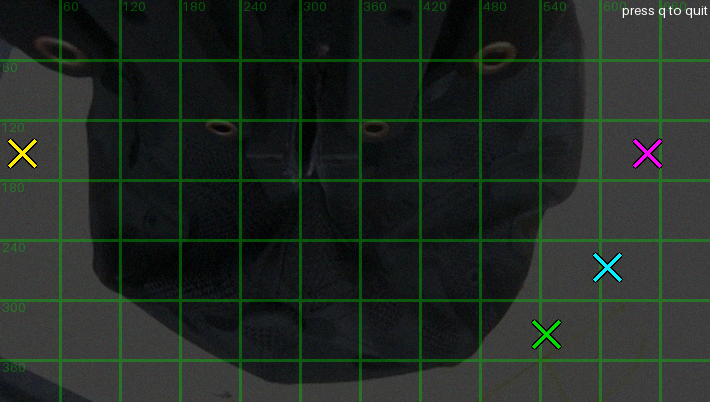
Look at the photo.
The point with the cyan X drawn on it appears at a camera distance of twenty-six centimetres.
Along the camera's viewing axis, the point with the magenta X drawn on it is twenty-two centimetres out.
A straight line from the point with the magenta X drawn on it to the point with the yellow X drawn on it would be forty-one centimetres long.
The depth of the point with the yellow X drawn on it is twenty-five centimetres.
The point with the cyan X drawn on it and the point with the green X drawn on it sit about seven centimetres from each other.
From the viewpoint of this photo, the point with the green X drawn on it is twenty-nine centimetres away.
